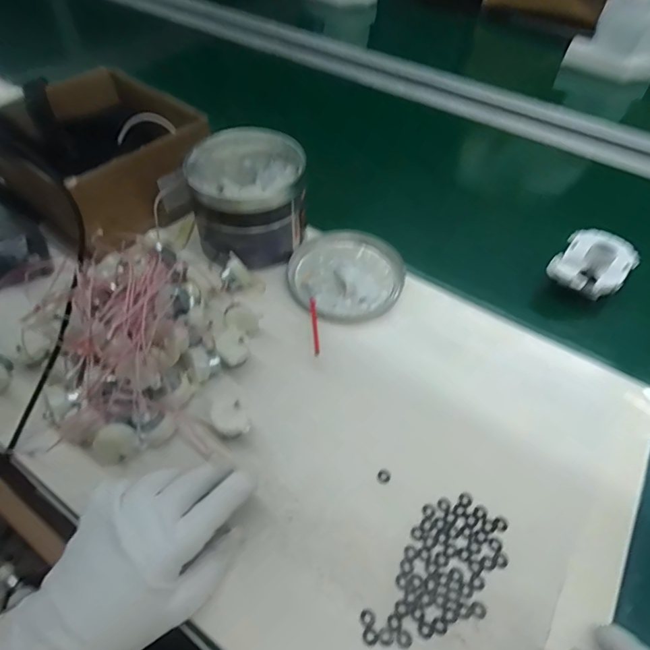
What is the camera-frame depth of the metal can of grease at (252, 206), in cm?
52.2
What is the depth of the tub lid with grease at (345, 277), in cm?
52.7
